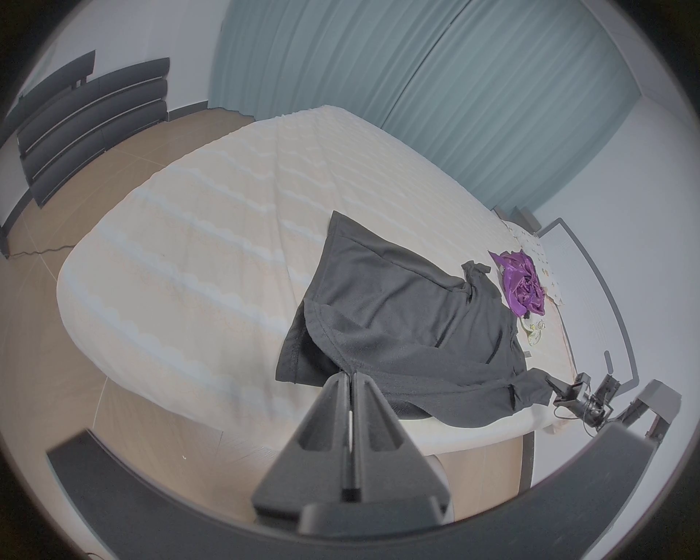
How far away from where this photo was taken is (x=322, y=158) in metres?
0.42

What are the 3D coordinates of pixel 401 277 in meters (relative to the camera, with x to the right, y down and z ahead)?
(0.086, -0.005, 0.305)

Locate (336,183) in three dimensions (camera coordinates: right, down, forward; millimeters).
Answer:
(-26, -208, 384)

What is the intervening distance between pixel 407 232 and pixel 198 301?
0.40 m

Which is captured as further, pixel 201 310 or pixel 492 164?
pixel 492 164

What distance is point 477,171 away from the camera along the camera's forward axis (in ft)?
4.33

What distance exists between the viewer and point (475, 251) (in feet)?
1.88

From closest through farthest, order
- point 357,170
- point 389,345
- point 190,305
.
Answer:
point 190,305 < point 389,345 < point 357,170

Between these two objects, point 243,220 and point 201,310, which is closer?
point 201,310

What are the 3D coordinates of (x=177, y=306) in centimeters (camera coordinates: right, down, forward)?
(-17.3, 2.7, 14.9)

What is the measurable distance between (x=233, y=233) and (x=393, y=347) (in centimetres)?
24.6

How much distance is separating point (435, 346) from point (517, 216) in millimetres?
2171

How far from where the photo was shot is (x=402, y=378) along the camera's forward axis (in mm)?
201

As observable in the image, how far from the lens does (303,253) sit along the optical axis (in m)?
0.25

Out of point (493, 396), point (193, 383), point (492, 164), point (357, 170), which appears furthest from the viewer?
point (492, 164)

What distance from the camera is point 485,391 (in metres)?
0.25

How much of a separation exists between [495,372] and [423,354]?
19.8cm

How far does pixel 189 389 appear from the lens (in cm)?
12.5

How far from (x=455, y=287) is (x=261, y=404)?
0.39m

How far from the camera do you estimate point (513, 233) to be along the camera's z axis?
1196 mm

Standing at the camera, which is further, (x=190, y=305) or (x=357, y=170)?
(x=357, y=170)

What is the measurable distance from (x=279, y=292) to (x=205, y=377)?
0.383 feet

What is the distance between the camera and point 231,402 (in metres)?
0.14
